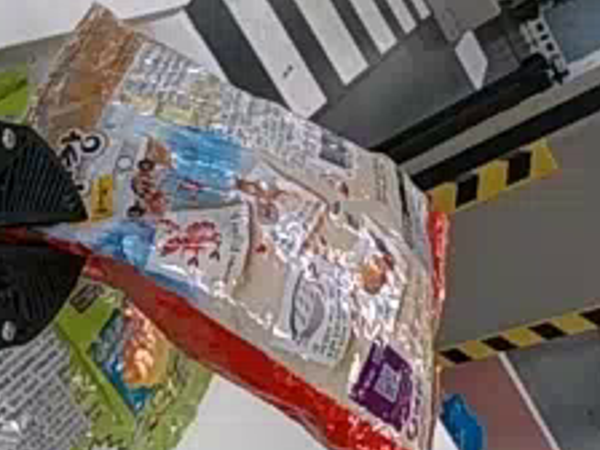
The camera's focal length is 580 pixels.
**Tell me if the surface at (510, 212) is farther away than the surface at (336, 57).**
no

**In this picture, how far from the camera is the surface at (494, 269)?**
2.2 m

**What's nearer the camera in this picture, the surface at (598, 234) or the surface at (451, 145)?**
the surface at (598, 234)

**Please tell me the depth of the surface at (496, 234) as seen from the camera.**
2.1 m

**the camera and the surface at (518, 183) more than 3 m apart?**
no

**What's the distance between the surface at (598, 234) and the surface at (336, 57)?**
1.6 m

